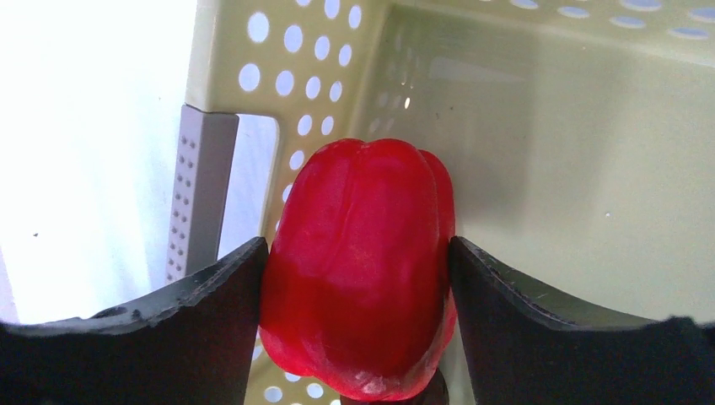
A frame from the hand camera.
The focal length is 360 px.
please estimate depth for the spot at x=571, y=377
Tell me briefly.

Depth: 0.060 m.

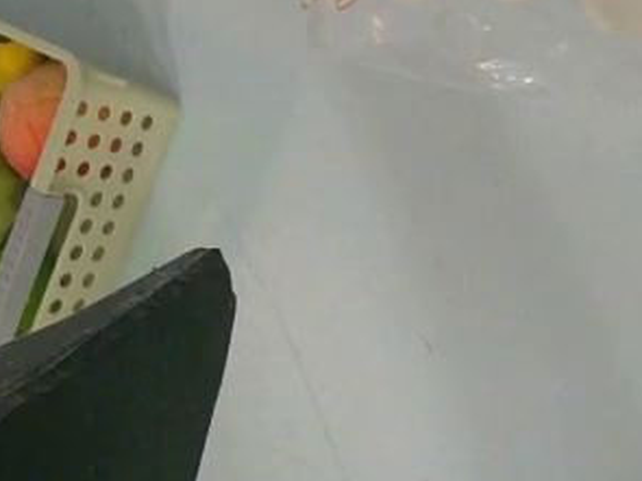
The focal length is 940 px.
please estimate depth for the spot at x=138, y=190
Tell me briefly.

Depth: 0.529 m.

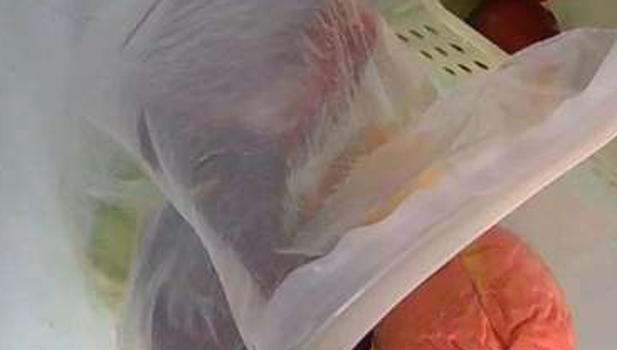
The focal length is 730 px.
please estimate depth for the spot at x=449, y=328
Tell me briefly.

Depth: 0.210 m.

